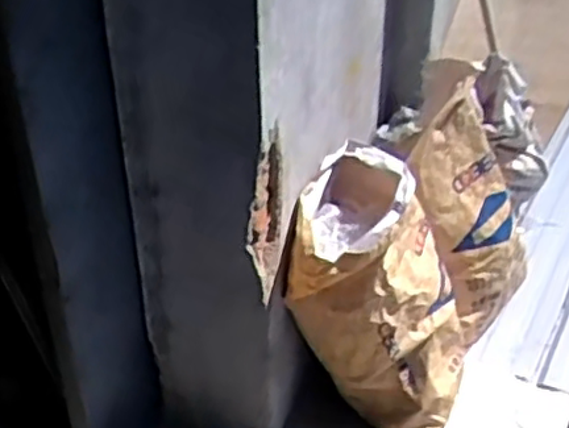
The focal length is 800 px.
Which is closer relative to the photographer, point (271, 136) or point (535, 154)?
point (271, 136)

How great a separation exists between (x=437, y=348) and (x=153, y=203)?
69.2 cm

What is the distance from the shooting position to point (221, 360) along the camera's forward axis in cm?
167.1

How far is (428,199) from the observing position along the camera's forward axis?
1886mm

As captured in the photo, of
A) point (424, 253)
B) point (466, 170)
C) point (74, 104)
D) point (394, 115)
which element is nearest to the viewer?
point (74, 104)

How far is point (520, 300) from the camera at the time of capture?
7.314 ft

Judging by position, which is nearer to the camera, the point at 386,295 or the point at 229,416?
the point at 386,295

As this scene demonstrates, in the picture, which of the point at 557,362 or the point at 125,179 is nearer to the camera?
the point at 125,179

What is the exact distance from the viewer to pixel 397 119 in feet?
7.668

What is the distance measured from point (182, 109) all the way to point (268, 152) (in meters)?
0.166

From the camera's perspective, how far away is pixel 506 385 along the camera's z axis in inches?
77.61

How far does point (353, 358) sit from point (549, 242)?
1.031 meters

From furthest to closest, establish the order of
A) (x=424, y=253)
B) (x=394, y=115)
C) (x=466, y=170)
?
(x=394, y=115) → (x=466, y=170) → (x=424, y=253)

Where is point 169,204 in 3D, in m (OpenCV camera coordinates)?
(-0.220, -0.018, 1.516)

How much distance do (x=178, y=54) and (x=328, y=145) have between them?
88.2cm

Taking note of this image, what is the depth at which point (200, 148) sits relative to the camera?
143.8 cm

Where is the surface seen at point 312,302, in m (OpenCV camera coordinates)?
(0.055, 0.173, 1.579)

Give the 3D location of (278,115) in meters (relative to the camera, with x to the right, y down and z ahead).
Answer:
(-0.011, -0.176, 1.425)

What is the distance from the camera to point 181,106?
1373 mm

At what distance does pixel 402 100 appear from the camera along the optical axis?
2.307 metres

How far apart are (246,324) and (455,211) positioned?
58.2cm

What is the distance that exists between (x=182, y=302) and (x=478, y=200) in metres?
0.764

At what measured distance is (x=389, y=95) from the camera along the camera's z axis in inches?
90.89
